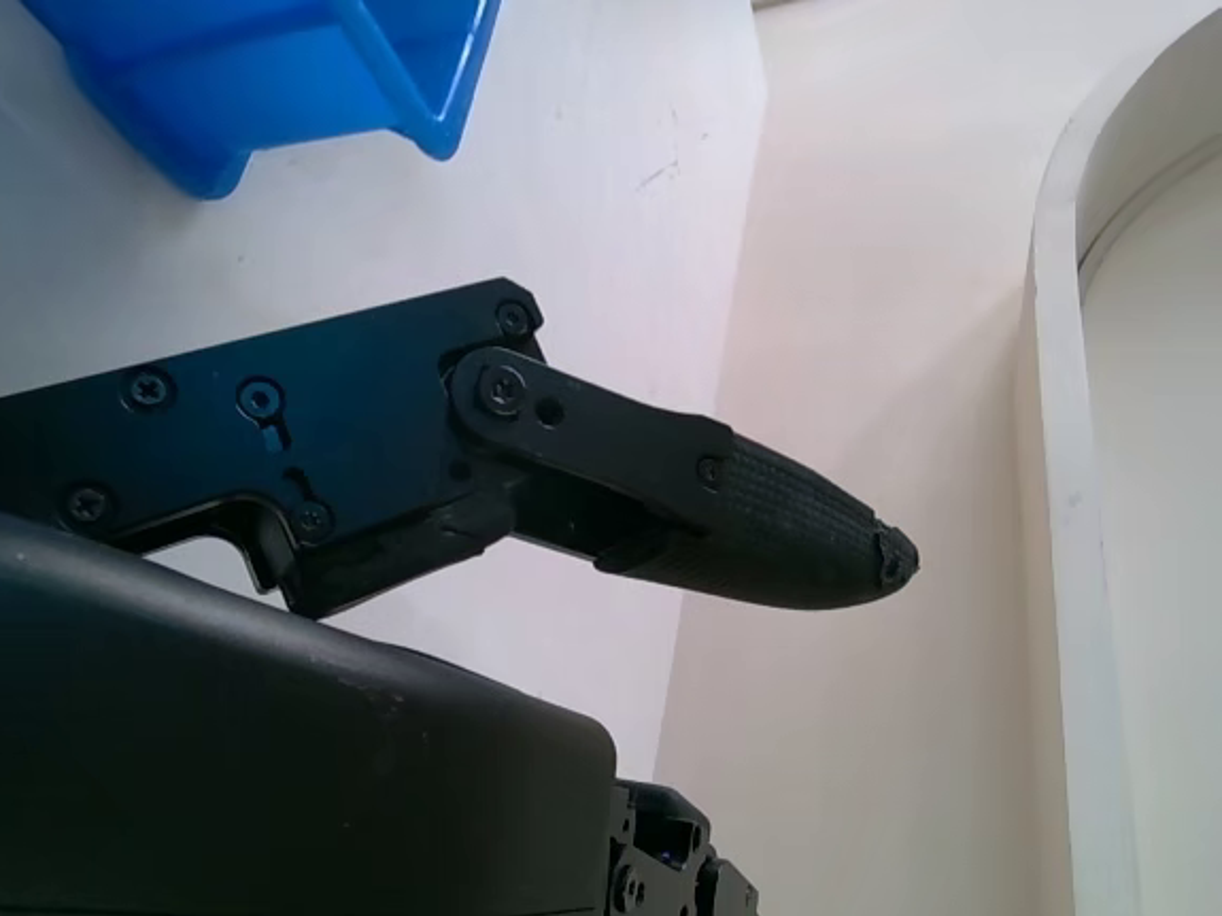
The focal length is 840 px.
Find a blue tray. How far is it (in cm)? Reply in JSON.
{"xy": [264, 75], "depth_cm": 16.2}
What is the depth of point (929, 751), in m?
0.640
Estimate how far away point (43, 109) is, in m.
0.170
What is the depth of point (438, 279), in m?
0.294
